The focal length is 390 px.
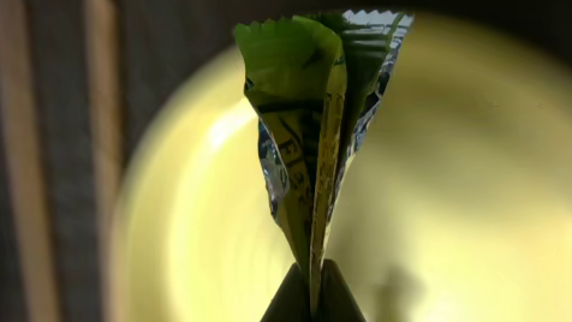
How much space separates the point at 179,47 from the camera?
179 mm

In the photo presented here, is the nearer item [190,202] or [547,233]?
[547,233]

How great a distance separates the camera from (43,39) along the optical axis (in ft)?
0.669

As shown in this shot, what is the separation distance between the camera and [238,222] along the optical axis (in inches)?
6.95

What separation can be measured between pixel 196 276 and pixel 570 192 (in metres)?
0.154

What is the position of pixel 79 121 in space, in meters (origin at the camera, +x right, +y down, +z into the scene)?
(-0.104, -0.020, 0.202)

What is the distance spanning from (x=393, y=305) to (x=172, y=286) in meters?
0.099

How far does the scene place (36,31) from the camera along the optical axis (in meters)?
0.205

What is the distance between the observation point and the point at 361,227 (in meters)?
0.157

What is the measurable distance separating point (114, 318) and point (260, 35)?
0.588 feet

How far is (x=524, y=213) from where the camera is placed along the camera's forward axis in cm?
13.6

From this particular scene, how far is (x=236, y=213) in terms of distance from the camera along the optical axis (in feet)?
0.579

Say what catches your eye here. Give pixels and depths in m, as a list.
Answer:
- green-and-orange wrapper [319, 118]: 0.088 m

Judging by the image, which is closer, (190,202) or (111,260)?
(190,202)

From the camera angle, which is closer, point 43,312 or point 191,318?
point 191,318

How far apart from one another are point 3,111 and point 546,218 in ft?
0.862

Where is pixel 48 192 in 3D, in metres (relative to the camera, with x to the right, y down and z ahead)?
(-0.125, 0.017, 0.212)

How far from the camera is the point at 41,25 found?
203 millimetres
